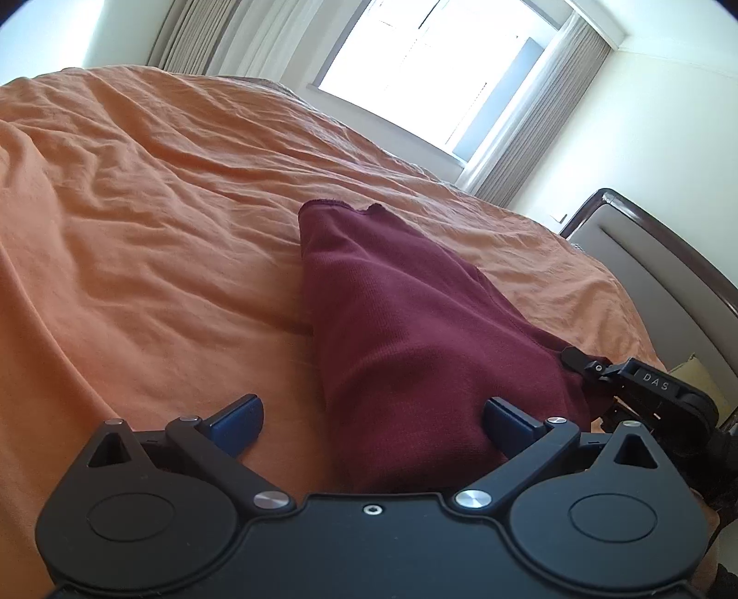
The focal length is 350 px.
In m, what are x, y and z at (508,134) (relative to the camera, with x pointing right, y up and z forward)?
(1.068, 1.464, 2.314)

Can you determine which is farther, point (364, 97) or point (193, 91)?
point (364, 97)

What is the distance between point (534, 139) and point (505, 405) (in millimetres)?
2948

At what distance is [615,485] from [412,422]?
88 millimetres

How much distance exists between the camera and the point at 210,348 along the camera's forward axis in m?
0.16

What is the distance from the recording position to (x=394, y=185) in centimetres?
58.0

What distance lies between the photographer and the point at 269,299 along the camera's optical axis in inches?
8.70

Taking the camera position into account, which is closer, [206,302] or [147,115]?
[206,302]

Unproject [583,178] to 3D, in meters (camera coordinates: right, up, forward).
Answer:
(1.448, 0.976, 1.936)

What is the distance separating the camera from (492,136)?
7.855 feet

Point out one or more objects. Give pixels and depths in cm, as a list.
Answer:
- orange bedspread (138, 193): 21.8 cm
- padded grey headboard (645, 258): 123.7 cm

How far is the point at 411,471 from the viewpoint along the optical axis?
0.12 meters

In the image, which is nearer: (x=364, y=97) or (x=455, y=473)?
(x=455, y=473)

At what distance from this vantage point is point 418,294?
19.6 centimetres

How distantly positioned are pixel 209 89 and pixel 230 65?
2166mm

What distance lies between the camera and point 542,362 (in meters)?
0.20

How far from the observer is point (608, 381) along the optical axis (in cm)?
20.2

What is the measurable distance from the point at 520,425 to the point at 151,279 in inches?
7.85
